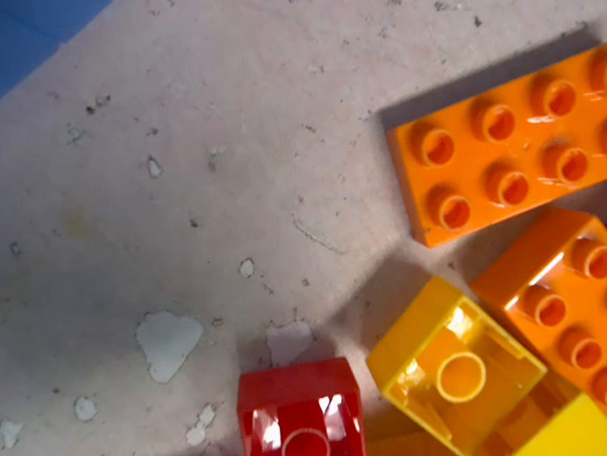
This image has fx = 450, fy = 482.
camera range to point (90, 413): 13.0 cm.
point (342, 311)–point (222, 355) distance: 3.7 cm.
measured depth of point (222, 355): 13.0 cm.
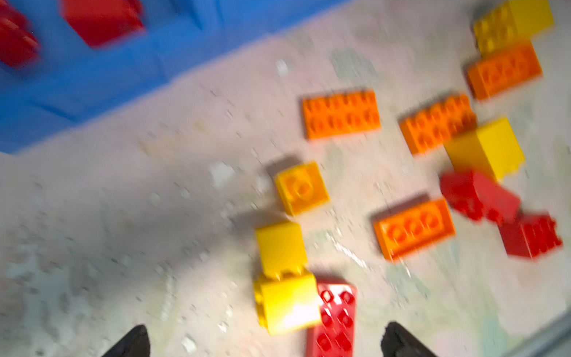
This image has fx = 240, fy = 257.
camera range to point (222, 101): 20.2 cm.
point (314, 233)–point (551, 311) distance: 24.6 cm.
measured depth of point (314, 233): 20.8 cm.
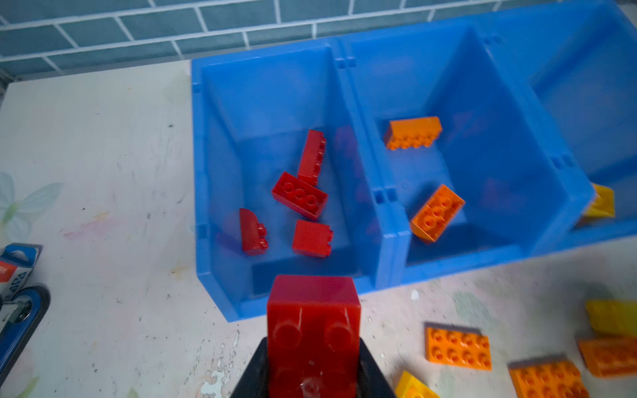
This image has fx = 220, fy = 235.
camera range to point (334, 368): 7.8 cm.
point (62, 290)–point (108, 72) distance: 32.6 cm.
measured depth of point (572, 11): 23.5 cm.
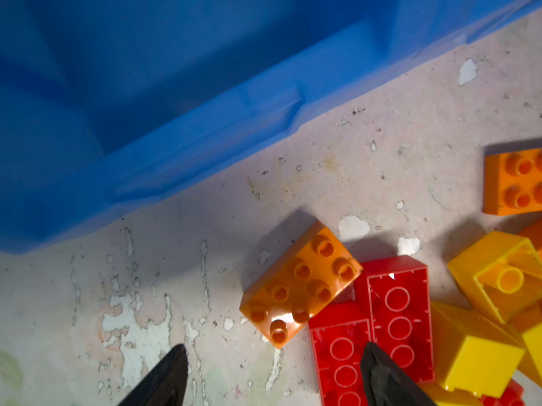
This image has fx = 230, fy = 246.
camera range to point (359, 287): 12.8 cm.
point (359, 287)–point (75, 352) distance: 18.5 cm.
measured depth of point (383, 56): 7.1 cm.
